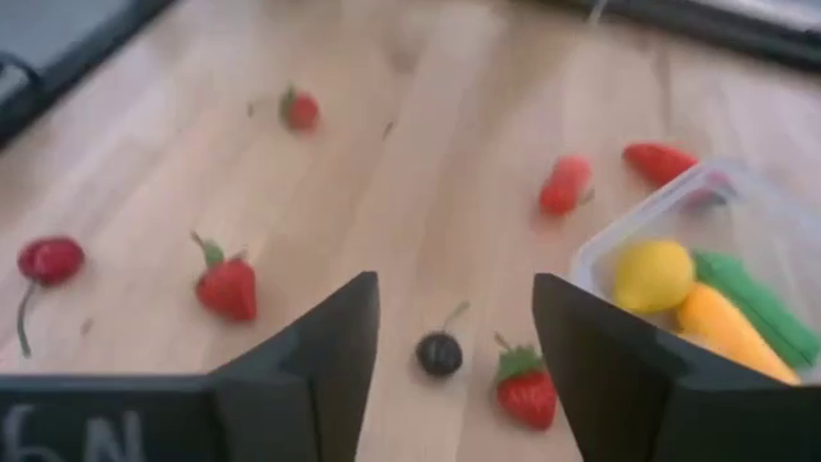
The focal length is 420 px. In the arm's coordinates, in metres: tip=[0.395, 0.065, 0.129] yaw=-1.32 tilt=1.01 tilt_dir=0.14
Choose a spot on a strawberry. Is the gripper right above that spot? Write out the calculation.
Strawberry: at (529, 392)
Where the gripper would land: (385, 418)
Offset right in the picture ≈ 0.072 m
Offset up in the picture ≈ 0.010 m
Picture right, in the arm's axes = (cos(yaw), sin(yaw)) = (cos(-1.32), sin(-1.32)) = (0.248, -0.969)
Picture up, in the arm's axes = (-sin(yaw), cos(yaw)) = (0.969, 0.248)
Move = offset right * picture right + offset up * picture up = 0.072 * (0.248, -0.969) + 0.010 * (0.969, 0.248) = (0.028, -0.067) m
Goal = tip + move = (0.395, 0.065) + (0.028, -0.067) = (0.423, -0.002) m
Distance to move = sqrt(0.028^2 + (-0.067)^2) = 0.073 m
Lined up (within 0.02 m)? 0.073 >= 0.02, so no
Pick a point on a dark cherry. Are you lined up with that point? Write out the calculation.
Dark cherry: at (439, 354)
Where the gripper would land: (385, 418)
Offset right in the picture ≈ 0.025 m
Offset up in the picture ≈ 0.029 m
Picture right, in the arm's axes = (cos(yaw), sin(yaw)) = (cos(-1.32), sin(-1.32)) = (0.248, -0.969)
Picture up, in the arm's axes = (-sin(yaw), cos(yaw)) = (0.969, 0.248)
Move = offset right * picture right + offset up * picture up = 0.025 * (0.248, -0.969) + 0.029 * (0.969, 0.248) = (0.034, -0.017) m
Goal = tip + move = (0.395, 0.065) + (0.034, -0.017) = (0.429, 0.048) m
Distance to move = sqrt(0.034^2 + (-0.017)^2) = 0.038 m
Lined up (within 0.02 m)? 0.038 >= 0.02, so no
